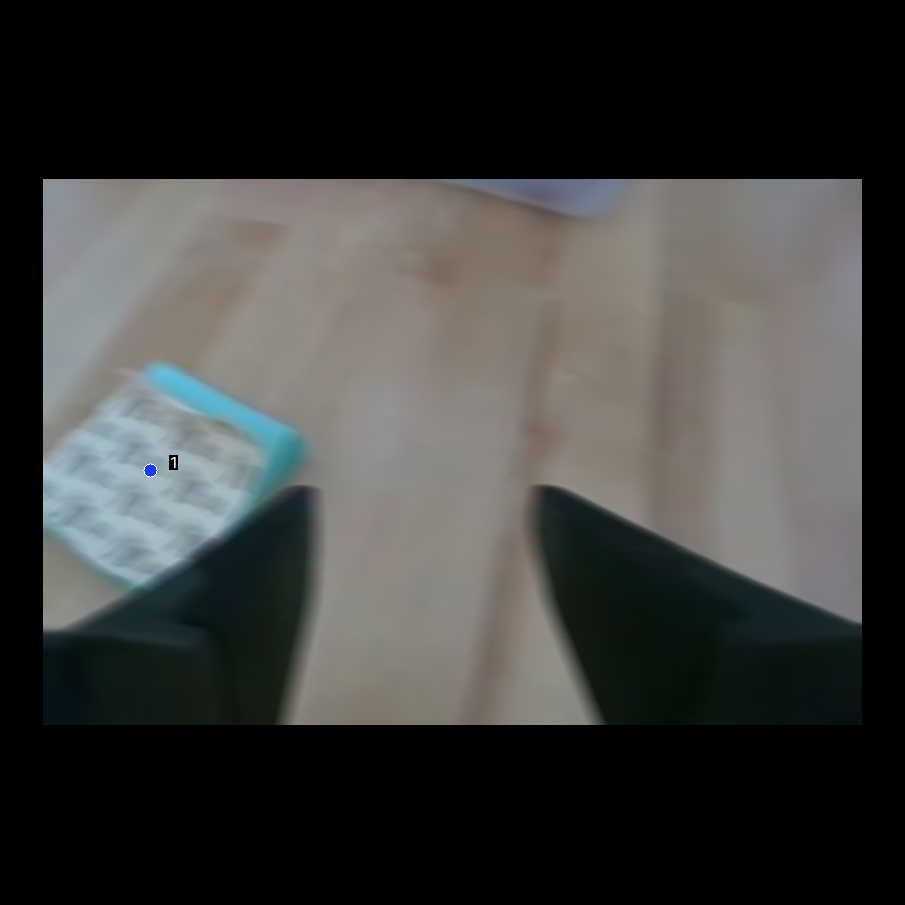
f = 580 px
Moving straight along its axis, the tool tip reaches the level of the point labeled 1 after 9.3 centimetres.
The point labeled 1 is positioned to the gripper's left.
